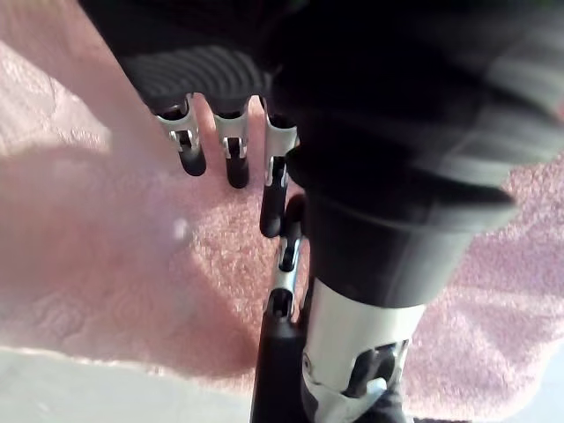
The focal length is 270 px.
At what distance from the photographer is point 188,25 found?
63 mm

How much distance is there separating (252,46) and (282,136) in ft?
0.230

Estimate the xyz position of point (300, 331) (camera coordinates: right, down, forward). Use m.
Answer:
(0.005, 0.054, 0.129)

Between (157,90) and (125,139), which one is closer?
(157,90)

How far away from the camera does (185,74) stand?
82 millimetres

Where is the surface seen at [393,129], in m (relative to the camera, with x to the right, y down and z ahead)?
(0.018, -0.016, 0.047)

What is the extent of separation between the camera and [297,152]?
64 mm

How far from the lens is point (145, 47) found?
7.2cm

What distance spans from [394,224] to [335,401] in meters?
0.067

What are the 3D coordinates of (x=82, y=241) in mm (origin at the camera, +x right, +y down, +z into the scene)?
(-161, 17, 208)

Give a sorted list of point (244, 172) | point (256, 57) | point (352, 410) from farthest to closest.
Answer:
point (244, 172)
point (352, 410)
point (256, 57)

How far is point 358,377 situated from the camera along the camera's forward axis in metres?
0.080

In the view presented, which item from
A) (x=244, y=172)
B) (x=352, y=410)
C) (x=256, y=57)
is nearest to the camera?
(x=256, y=57)

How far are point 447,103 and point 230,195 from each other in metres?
0.165

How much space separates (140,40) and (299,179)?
5.6cm

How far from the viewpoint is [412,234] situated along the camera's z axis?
54mm

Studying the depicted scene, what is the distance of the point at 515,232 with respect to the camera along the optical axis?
0.560ft

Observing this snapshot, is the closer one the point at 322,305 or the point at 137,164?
the point at 322,305

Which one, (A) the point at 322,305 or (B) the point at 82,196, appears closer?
(A) the point at 322,305

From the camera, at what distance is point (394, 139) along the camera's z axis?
0.158 feet

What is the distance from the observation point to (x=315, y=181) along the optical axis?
57 mm

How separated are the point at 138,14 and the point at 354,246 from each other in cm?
7.4

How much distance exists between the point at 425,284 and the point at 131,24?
96 mm
